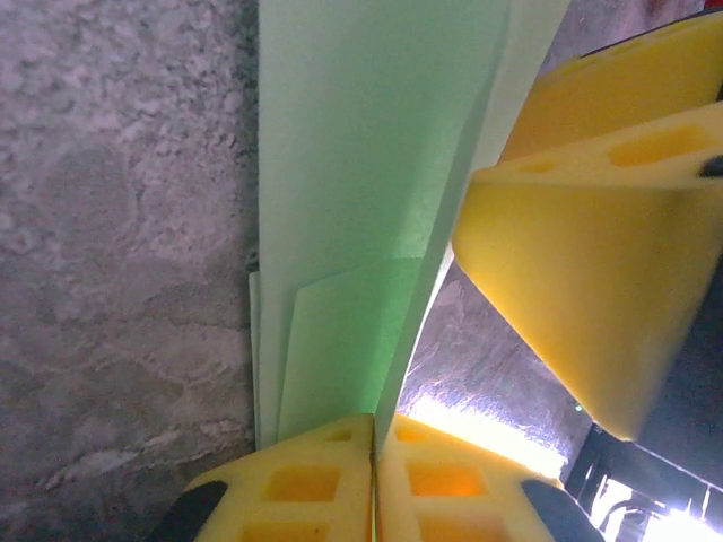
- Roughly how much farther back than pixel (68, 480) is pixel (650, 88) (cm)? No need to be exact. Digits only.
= 5
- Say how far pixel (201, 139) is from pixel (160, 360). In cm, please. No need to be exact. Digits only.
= 3
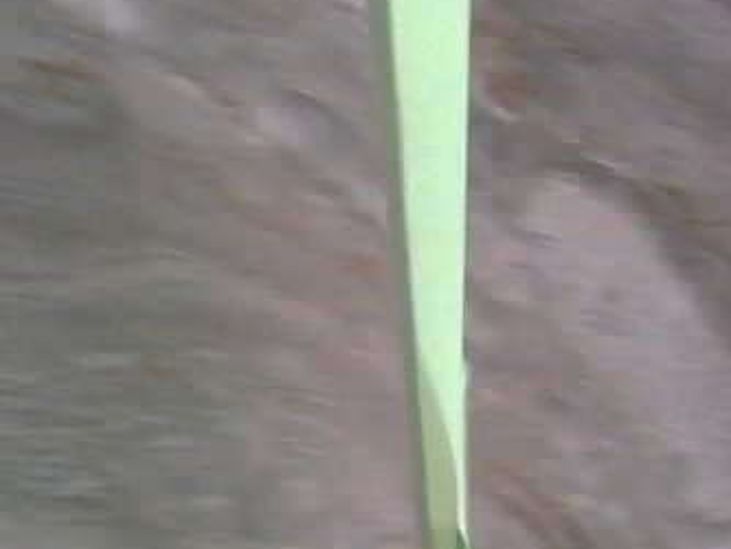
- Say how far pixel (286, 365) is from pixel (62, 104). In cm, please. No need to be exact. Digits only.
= 8
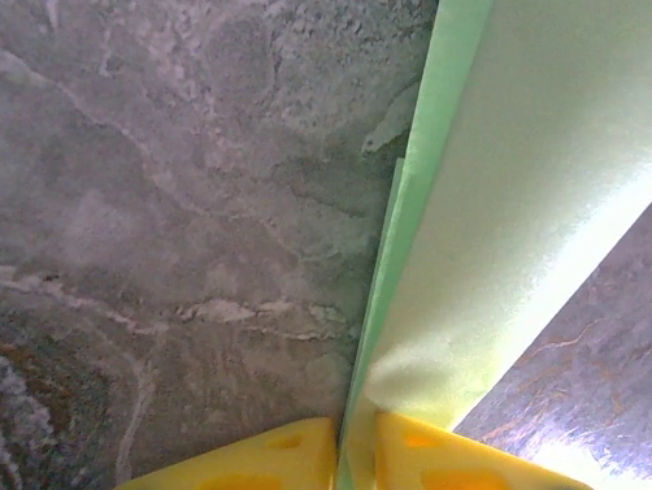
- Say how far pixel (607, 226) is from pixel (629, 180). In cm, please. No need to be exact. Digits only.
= 1
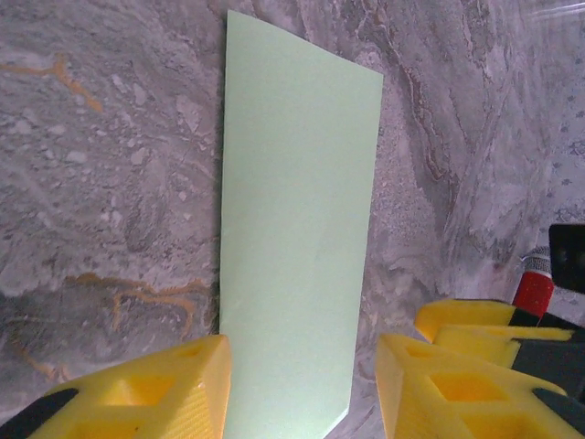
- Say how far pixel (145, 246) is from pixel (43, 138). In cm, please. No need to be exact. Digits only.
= 4
